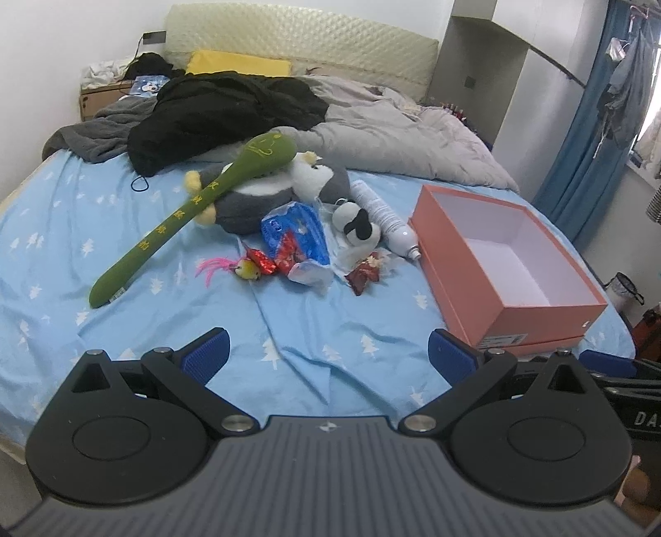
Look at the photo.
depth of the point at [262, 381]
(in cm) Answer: 34.1 cm
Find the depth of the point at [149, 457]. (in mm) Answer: 42 mm
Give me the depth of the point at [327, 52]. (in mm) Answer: 1677 mm
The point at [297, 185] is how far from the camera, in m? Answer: 0.561 m
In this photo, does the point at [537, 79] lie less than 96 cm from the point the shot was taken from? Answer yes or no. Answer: No
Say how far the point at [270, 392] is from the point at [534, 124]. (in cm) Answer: 238.8 cm
